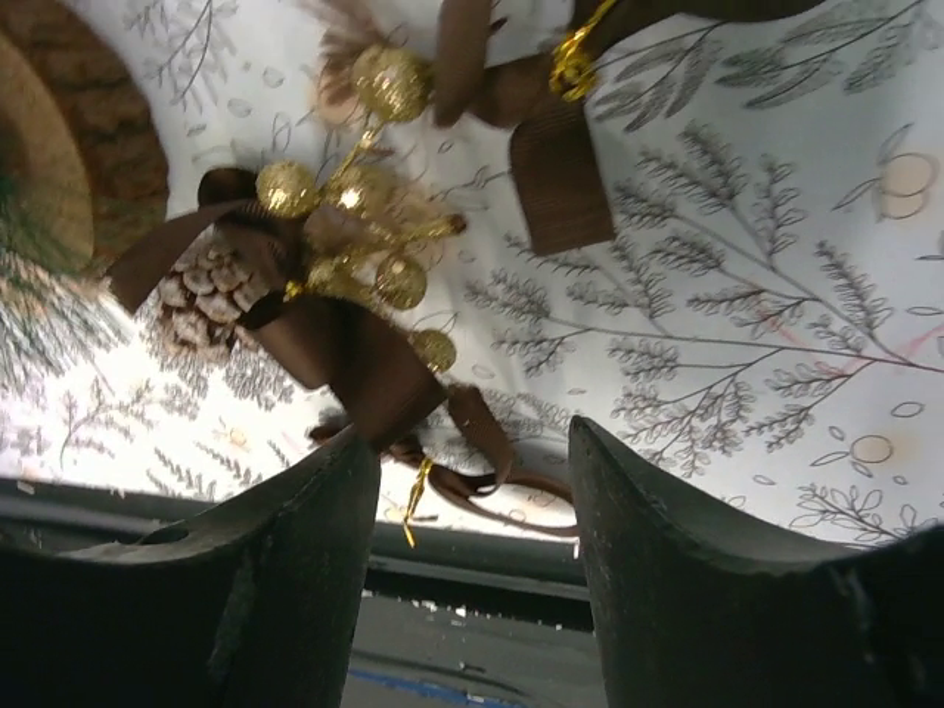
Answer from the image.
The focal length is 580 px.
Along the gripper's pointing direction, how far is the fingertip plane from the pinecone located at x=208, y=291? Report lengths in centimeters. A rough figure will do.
Estimated 4 centimeters.
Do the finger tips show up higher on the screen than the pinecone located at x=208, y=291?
No.
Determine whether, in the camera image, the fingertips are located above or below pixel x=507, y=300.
The fingertips appear below pixel x=507, y=300 in the camera image.
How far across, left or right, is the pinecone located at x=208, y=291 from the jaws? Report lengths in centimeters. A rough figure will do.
For the pinecone located at x=208, y=291: 7 centimeters to the left.
